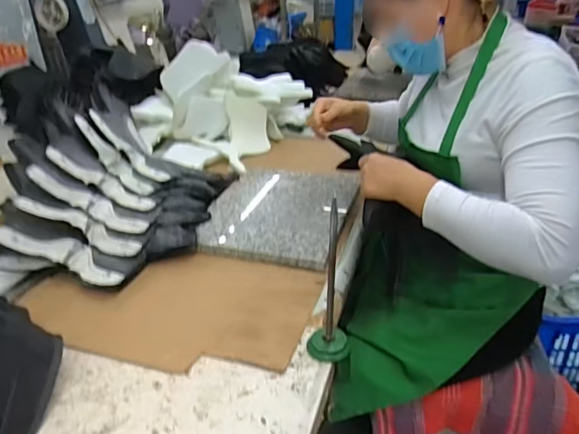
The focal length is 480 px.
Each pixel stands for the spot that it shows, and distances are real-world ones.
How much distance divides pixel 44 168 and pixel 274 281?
1.554 ft

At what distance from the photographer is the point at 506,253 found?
65.8cm

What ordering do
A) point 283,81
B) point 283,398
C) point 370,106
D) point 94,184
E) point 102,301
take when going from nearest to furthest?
1. point 283,398
2. point 102,301
3. point 94,184
4. point 370,106
5. point 283,81

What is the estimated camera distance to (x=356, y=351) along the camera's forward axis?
862 mm

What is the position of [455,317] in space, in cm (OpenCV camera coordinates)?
(28.9, 17.5, 84.3)

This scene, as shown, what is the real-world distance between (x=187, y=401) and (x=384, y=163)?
0.452 metres

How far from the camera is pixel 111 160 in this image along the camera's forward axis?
100.2 centimetres

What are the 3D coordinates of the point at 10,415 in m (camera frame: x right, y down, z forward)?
(-0.313, 0.223, 0.542)

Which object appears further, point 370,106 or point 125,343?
point 370,106

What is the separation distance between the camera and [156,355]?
690mm

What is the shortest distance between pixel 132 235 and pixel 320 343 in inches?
16.18

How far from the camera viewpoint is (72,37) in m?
1.564

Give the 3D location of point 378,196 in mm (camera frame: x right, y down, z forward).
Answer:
(142, -32, 771)

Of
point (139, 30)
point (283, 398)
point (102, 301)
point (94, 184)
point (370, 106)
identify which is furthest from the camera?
point (139, 30)

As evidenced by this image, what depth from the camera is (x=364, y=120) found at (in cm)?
104.0

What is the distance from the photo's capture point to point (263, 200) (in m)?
1.060

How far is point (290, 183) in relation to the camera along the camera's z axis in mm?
1136

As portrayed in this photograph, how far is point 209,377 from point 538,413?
611 millimetres

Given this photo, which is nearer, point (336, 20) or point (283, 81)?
point (283, 81)

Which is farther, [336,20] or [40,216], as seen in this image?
[336,20]

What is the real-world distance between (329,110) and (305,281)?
34.6 centimetres

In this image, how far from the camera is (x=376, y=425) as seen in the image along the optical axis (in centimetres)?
91.6

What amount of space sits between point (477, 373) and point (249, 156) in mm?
804
